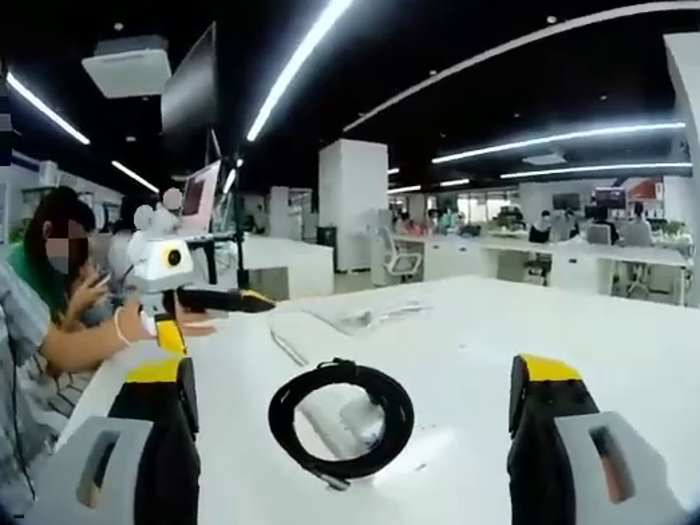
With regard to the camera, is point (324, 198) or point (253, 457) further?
point (324, 198)

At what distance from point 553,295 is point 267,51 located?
3.231 m

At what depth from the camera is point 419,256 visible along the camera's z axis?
328.1cm

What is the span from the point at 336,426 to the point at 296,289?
6.607ft

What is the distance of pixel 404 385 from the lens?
35.3cm

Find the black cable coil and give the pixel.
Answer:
[340,419]

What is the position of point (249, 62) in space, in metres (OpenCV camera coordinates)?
(-1.171, -2.247, 2.477)

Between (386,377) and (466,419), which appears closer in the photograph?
(386,377)

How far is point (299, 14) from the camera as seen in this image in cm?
176.2

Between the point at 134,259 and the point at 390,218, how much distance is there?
3.761 metres

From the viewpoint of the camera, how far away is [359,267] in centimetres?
473.6

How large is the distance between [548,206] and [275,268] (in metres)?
4.683

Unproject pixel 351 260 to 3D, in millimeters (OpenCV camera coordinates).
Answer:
(22, -33, 4723)

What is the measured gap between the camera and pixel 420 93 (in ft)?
11.015

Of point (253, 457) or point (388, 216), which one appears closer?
point (253, 457)

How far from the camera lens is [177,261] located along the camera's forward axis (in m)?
0.330

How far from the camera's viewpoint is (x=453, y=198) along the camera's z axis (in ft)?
16.748

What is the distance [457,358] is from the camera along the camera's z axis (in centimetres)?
41.3
